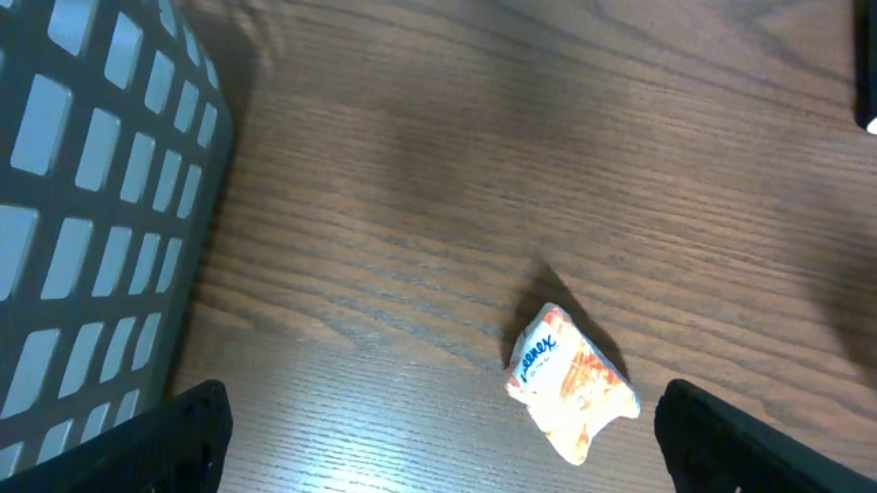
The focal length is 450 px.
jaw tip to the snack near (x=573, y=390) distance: 14.0 cm.
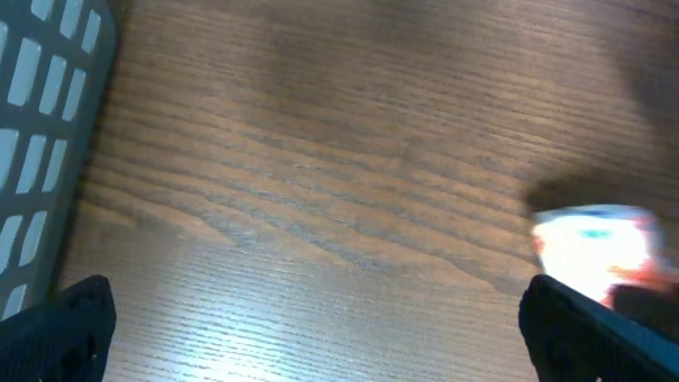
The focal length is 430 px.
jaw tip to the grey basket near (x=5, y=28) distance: 14.4 cm.
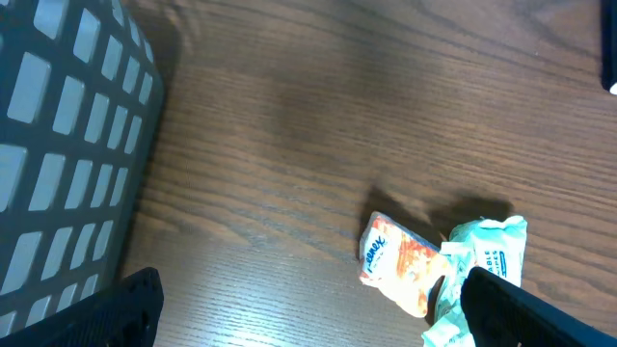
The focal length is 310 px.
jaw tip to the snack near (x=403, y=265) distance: 13.9 cm.
